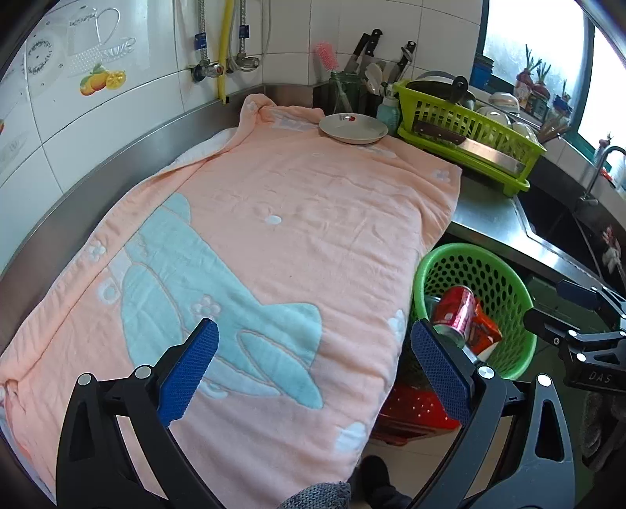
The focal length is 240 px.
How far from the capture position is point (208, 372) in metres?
0.208

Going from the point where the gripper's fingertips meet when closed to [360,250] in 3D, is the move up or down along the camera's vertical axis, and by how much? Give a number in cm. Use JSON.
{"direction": "up", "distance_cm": 3.9}

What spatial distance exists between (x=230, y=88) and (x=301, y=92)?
20.6 cm

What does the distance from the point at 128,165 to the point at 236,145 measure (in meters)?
0.265

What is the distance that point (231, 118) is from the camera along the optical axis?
1.764ft

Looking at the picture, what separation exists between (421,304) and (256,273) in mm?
227

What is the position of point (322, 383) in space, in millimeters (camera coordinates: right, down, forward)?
(8, 126, 211)

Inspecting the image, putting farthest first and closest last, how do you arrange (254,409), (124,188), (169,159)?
(169,159), (124,188), (254,409)

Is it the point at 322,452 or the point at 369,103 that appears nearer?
the point at 322,452

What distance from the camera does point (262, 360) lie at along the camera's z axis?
0.732ft

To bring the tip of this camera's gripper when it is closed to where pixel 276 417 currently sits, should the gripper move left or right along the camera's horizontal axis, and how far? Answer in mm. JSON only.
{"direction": "left", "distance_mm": 36}

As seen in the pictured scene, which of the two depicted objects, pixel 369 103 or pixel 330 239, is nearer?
pixel 330 239

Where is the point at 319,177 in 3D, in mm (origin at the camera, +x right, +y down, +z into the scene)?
(8, -139, 432)

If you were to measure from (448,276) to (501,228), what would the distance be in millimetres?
160

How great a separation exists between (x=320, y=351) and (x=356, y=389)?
0.055 metres

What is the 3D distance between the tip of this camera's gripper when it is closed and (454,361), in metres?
0.079

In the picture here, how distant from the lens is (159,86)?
0.327m

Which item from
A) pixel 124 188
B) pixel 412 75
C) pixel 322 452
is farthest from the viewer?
pixel 412 75

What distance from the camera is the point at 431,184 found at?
0.421 metres

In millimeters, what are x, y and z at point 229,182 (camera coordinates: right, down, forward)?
(-161, -132, 419)

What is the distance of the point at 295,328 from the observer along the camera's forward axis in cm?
24.7

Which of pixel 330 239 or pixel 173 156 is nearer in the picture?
pixel 330 239

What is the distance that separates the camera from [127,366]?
0.631 feet

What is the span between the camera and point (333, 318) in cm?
25.6

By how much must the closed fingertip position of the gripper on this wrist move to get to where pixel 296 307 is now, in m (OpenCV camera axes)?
(-0.020, 0.025, 0.134)

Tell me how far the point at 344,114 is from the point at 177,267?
0.599 metres

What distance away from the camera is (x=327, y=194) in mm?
400
